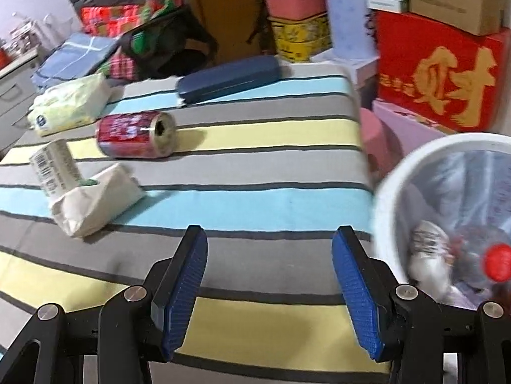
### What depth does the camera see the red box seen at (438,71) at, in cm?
73.7 centimetres

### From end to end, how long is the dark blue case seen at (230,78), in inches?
5.6 inches

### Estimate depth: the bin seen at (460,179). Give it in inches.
10.7 inches

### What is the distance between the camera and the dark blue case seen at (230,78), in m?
0.398 metres

